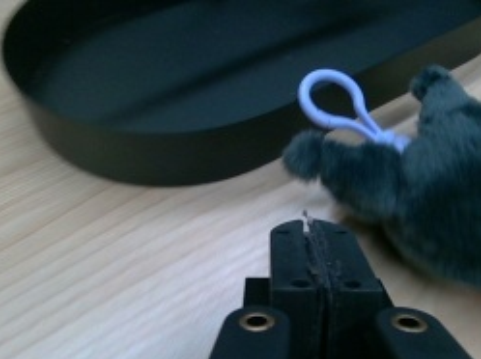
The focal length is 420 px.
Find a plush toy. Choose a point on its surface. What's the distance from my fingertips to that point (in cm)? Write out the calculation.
Where the fingertips would meet: at (304, 255), depth ≈ 11.2 cm
Plush toy: at (449, 186), depth ≈ 12.5 cm
Forward = object depth − fingertip depth = 12.5 − 11.2 = 1.3 cm
Right of the fingertips ≈ 4.5 cm
Down from the fingertips ≈ -2.0 cm
Straight-line distance = √(forward² + right² + down²) = √(1.3² + 4.5² + (-2.0)²) = 5.1 cm
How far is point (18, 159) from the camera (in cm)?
18.4
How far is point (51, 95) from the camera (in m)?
0.205
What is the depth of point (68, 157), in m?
0.178
